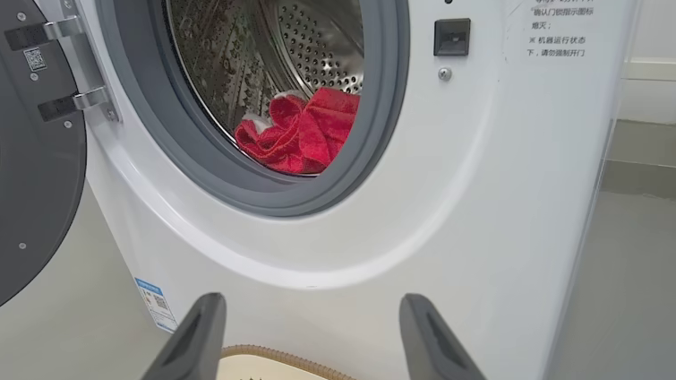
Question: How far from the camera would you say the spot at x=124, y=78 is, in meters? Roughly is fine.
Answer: 0.45 m

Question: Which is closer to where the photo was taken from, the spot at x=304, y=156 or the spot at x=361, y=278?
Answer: The spot at x=361, y=278

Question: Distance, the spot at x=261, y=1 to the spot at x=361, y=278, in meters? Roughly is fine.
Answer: 0.42 m

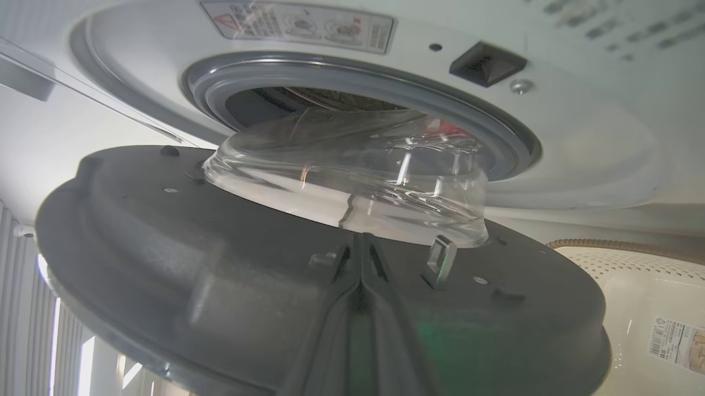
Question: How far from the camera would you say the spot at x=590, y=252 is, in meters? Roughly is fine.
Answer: 0.35 m

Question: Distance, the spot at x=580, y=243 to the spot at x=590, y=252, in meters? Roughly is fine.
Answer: 0.02 m

